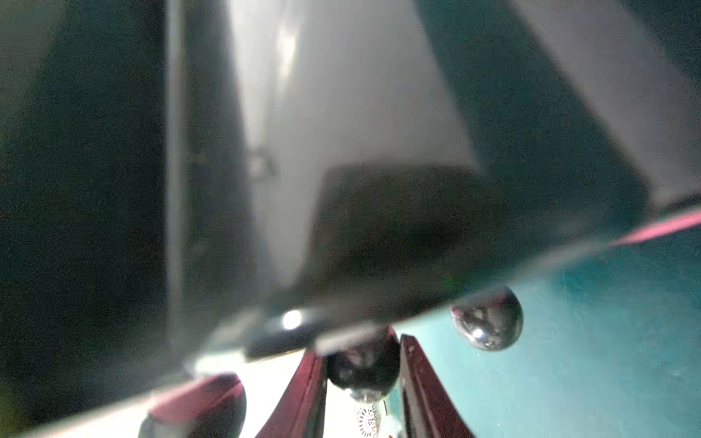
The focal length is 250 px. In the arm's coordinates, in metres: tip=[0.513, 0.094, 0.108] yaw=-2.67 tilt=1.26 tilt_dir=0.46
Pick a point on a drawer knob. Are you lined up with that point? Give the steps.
Drawer knob: at (364, 373)
Spot straight below the gripper: (461, 322)
Error right in the image ≈ 0.009 m (measured in the arm's xy plane; from this camera angle, the point appears left of the landing spot)
Error up in the image ≈ 0.003 m
Image right, in the arm's axes = (cos(yaw), sin(yaw)) = (cos(-2.67), sin(-2.67)) = (-0.891, -0.454)
Image up, in the arm's axes = (-sin(yaw), cos(yaw)) = (0.454, -0.891)
Move = error right × image right + error up × image up = 0.009 × (-0.891, -0.454) + 0.003 × (0.454, -0.891) = (-0.007, -0.007) m
New position = tip + move = (0.513, 0.094) + (-0.007, -0.007) = (0.506, 0.087) m
Length of the move = √((-0.007)² + (-0.007)²) = 0.010 m
Lined up (within 0.02 m)? 0.010 < 0.02, so yes
